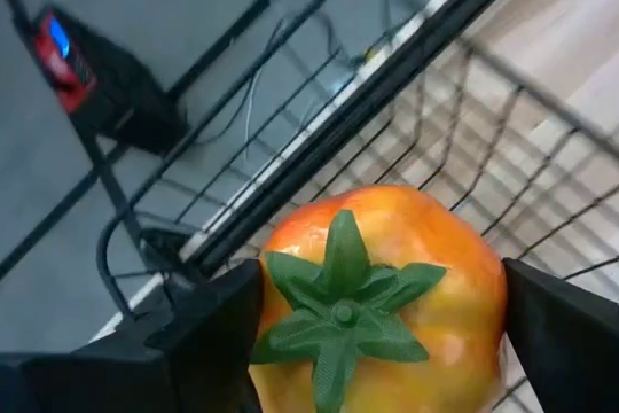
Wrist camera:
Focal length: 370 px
[request] Would the gripper have to move left or right to meet the leaf crown at (343,301)? Tell me briefly.
[reply] To bring the tool in line with the leaf crown at (343,301), nudge it left.
[request] Current distance from fingertips to the orange-red tomato at (373,304)? Tell me briefly.
[reply] The distance separating the orange-red tomato at (373,304) from the fingertips is 22 mm.
